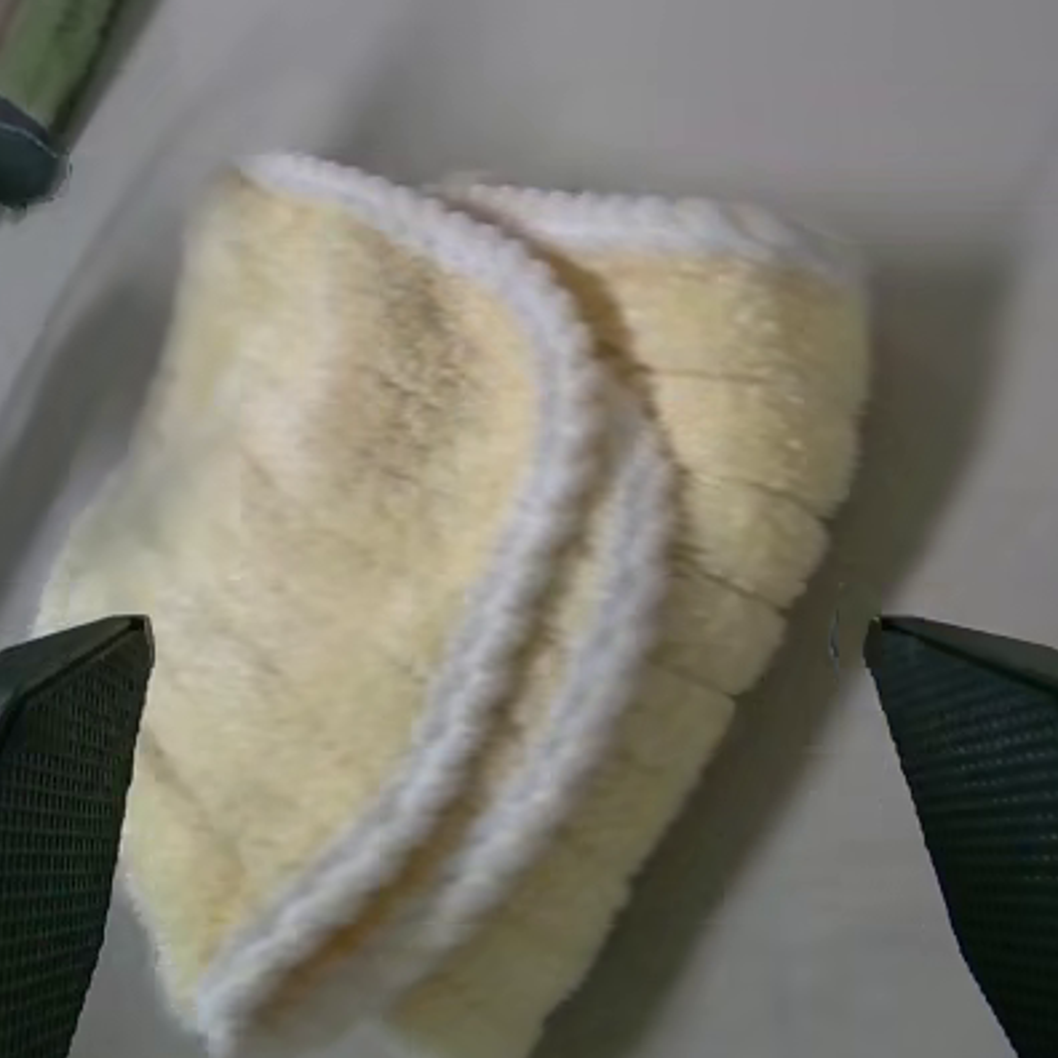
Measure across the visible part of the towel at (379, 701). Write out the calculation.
Physical span ≈ 13.4 cm
Edges: (233, 1057), (588, 195)
Span in pixels = sqrt((588 - 233)^2 + (1057 - 195)^2) = 932 px
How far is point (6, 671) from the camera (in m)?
0.081
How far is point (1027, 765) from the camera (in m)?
0.076
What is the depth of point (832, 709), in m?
0.125
